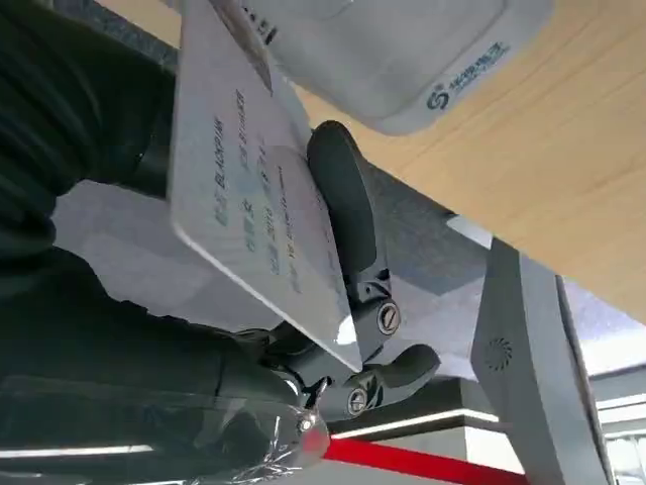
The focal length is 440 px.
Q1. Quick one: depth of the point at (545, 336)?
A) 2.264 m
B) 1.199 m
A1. B

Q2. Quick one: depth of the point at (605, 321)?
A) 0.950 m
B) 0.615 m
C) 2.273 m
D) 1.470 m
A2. C

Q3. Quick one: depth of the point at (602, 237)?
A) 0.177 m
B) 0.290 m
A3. B

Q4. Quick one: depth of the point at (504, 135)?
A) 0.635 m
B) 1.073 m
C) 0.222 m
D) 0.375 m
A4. C

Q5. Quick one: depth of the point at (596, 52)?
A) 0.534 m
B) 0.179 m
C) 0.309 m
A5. B

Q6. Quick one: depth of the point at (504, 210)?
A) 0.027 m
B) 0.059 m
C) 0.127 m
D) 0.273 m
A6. D

